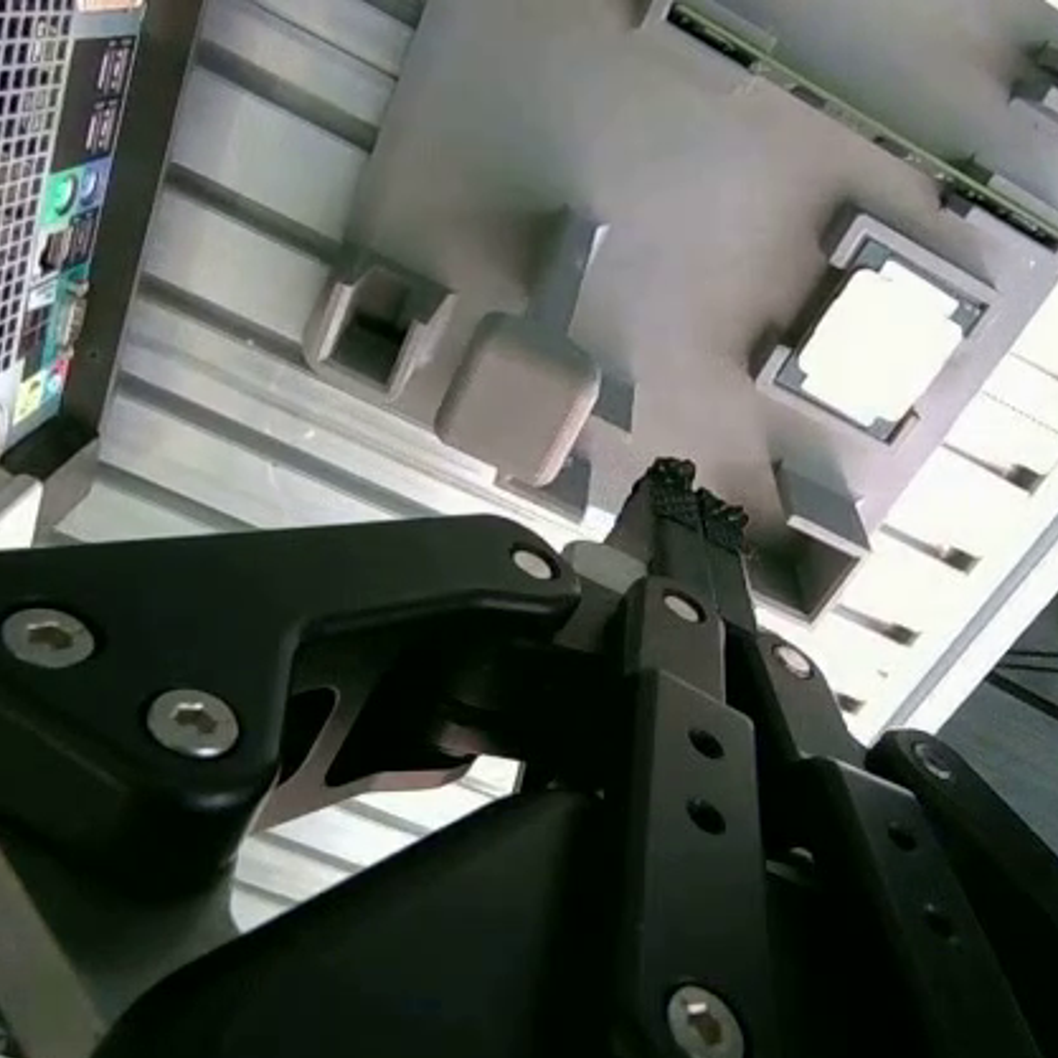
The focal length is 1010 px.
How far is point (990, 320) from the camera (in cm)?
32.8
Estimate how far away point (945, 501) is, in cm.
38.3
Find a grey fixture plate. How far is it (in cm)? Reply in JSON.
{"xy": [534, 107], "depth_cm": 31.2}
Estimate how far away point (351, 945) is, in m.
0.07
